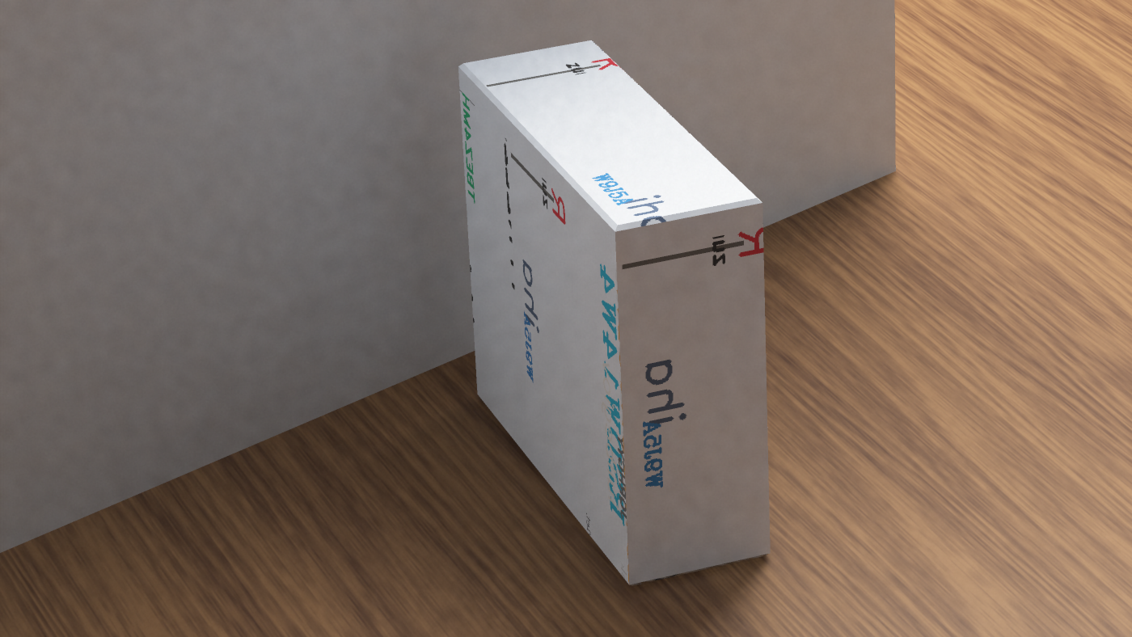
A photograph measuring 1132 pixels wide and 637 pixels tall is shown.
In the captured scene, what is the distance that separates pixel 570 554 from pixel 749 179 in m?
0.144

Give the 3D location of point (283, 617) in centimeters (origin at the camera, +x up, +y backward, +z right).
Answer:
(-5.4, -70.4, -5.1)

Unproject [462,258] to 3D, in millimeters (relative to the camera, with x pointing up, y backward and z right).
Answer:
(12, -787, -21)

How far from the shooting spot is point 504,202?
2.412 ft

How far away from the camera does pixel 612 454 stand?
27.65 inches

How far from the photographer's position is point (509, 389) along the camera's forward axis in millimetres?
756

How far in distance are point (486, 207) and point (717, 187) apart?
0.235ft

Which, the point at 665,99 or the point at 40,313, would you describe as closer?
the point at 40,313

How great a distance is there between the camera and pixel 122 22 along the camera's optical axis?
71.1 centimetres

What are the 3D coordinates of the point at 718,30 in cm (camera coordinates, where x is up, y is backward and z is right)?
(6.0, -81.7, 3.2)

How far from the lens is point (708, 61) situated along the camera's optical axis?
2.683ft

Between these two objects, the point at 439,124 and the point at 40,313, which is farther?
the point at 439,124

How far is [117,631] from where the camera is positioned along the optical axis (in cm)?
70.2

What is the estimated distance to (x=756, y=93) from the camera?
2.725 ft

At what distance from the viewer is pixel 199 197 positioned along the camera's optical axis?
2.414 ft

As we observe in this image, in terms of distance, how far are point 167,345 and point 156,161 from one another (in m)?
0.038

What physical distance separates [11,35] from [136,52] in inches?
1.12

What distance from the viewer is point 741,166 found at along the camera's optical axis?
0.835m

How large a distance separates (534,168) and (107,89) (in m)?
0.079
